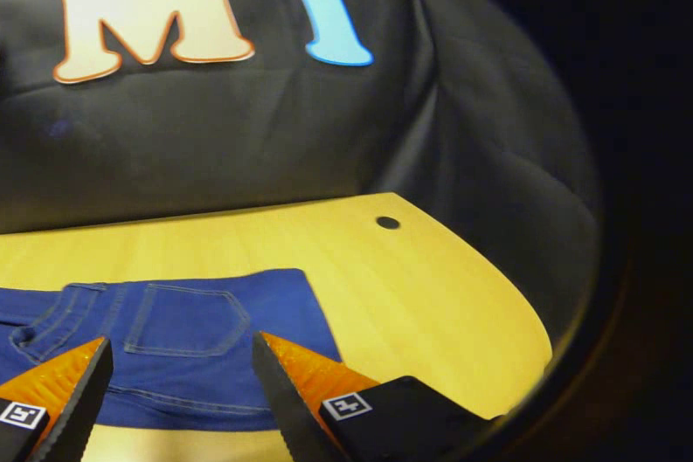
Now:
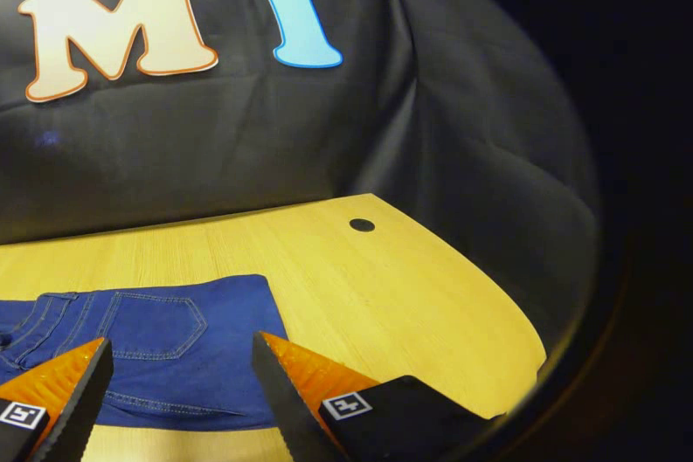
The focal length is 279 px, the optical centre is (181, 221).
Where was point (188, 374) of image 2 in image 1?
[234, 370]
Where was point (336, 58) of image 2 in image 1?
[366, 56]
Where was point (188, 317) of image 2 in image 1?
[229, 311]
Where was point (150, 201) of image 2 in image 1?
[178, 191]
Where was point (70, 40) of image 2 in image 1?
[103, 23]
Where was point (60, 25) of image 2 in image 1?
[93, 8]
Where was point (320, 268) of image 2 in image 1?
[352, 264]
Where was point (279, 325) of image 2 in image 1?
[322, 320]
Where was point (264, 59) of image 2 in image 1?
[298, 54]
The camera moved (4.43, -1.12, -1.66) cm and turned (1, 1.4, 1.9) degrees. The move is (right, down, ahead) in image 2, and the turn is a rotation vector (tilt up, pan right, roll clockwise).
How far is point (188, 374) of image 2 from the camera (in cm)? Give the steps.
Same point in image 1: (234, 370)
Lens distortion: too large to triangulate
Depth ≈ 24.6 cm
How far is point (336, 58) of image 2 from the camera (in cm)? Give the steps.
Same point in image 1: (366, 56)
Lens distortion: too large to triangulate
Depth ≈ 45.2 cm
